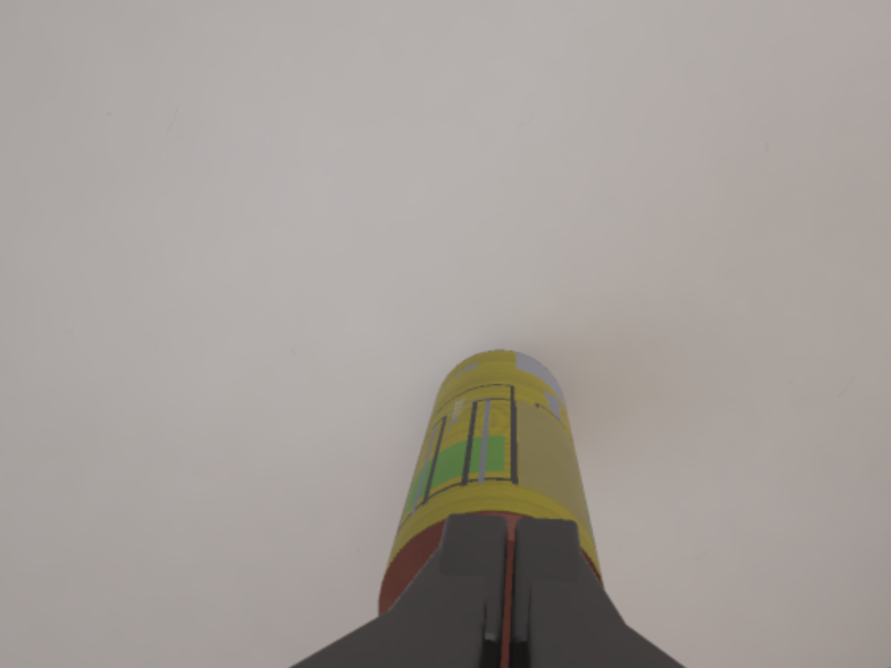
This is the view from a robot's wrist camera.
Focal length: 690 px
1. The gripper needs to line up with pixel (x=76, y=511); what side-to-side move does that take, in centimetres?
Left 19.2 cm
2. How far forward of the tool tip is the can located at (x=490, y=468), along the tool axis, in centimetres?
5.3 cm
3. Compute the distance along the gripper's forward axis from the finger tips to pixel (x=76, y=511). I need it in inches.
6.2 in
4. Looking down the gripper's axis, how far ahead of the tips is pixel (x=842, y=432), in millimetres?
166 mm
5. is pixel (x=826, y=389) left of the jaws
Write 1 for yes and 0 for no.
0
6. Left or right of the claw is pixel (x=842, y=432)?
Right
